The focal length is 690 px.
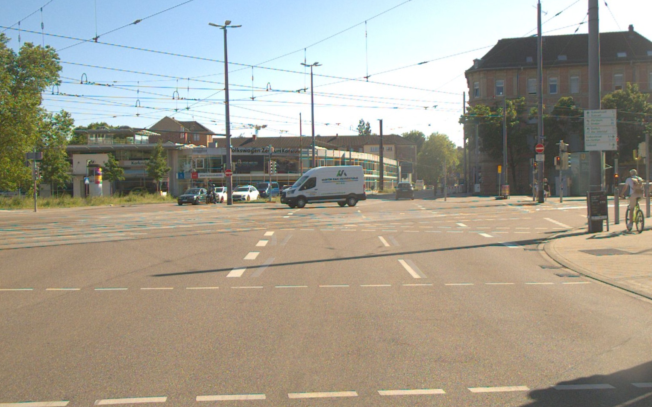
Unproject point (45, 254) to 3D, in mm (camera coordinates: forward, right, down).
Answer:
(15716, -6361, 1102)

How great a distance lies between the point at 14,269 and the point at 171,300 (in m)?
5.18

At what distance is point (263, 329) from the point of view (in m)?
7.55

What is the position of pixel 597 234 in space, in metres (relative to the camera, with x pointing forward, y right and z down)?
(20.57, 8.11, 0.87)

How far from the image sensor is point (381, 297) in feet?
32.4

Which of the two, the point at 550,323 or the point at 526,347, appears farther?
the point at 550,323

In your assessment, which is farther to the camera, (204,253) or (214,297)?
(204,253)

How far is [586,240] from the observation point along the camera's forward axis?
18.7 metres

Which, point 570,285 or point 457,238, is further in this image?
point 457,238

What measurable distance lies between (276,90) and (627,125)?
6168cm

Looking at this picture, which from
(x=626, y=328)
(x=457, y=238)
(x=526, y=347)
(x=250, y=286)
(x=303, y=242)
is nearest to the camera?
(x=526, y=347)

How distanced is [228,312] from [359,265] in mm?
5424

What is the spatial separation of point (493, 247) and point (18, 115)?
64593mm

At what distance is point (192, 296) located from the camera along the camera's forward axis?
10.0 metres

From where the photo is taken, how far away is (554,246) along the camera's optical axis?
17.8m

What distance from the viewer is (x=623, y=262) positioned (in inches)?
551

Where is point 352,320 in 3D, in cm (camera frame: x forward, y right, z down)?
(807, 31, 130)

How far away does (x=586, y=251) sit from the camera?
642 inches

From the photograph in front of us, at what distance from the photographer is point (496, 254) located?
16.1 metres

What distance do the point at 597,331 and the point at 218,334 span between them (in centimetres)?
412

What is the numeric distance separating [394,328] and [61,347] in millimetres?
3468

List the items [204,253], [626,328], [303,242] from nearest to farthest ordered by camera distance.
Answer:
[626,328], [204,253], [303,242]

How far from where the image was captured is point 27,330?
7.56m
